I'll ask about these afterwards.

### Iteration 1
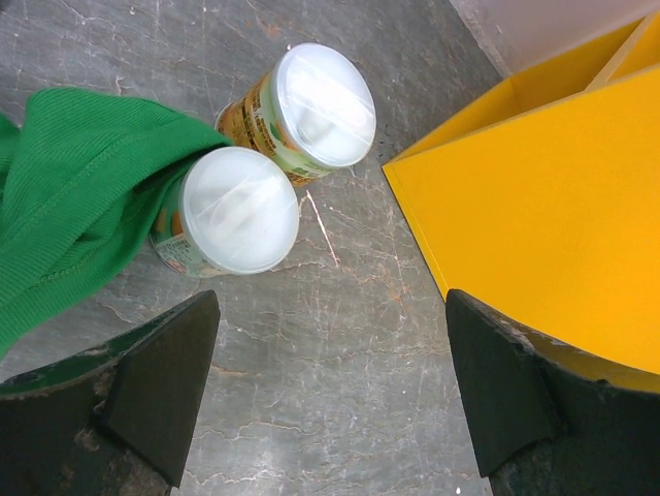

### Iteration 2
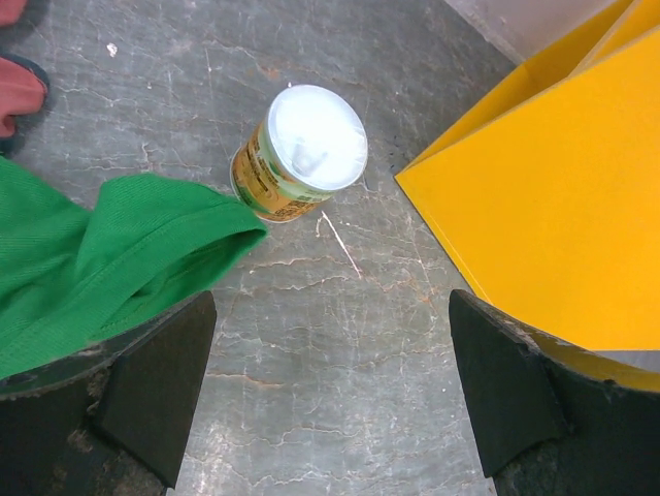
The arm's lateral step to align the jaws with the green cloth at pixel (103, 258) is 12.8cm left.
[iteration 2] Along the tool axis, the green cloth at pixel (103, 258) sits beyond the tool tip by 5.9cm.
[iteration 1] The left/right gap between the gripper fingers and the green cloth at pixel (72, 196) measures 11.9cm left.
